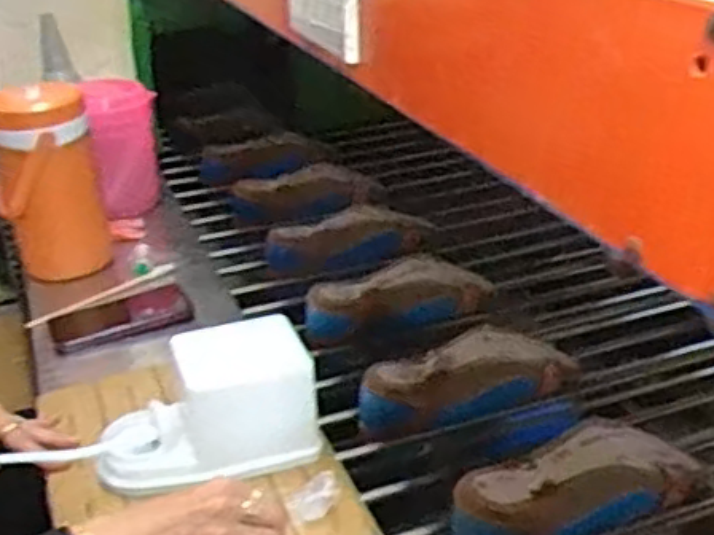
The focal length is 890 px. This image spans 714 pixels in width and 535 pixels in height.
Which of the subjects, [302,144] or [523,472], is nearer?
[523,472]

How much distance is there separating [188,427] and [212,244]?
52.3 centimetres

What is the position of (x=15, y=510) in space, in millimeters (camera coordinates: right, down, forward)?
(-305, 217, 793)

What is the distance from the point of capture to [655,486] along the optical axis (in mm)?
789

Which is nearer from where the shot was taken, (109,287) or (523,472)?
(523,472)

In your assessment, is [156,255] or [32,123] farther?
[156,255]

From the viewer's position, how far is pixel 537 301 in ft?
3.963

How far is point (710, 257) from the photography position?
0.315 metres

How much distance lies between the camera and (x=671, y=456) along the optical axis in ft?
2.787

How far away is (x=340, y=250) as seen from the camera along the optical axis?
1296 mm

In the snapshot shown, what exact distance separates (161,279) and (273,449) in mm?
407

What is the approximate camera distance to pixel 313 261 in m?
1.283

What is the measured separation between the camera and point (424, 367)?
36.07 inches

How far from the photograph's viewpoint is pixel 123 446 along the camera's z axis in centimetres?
77.5

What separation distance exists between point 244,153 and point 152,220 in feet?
1.109

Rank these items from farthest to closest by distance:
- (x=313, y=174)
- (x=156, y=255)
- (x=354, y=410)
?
(x=313, y=174)
(x=156, y=255)
(x=354, y=410)

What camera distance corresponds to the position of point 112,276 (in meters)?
1.110

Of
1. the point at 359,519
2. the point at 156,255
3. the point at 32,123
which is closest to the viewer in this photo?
the point at 359,519

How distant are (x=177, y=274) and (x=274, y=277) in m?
0.125

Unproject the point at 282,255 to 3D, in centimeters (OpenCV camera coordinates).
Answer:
(-10.4, -1.7, 125.1)

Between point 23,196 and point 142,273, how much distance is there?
16.6cm

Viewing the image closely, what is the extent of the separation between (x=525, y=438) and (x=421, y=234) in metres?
0.429

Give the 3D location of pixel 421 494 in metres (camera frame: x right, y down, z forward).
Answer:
(0.062, 0.218, 0.858)
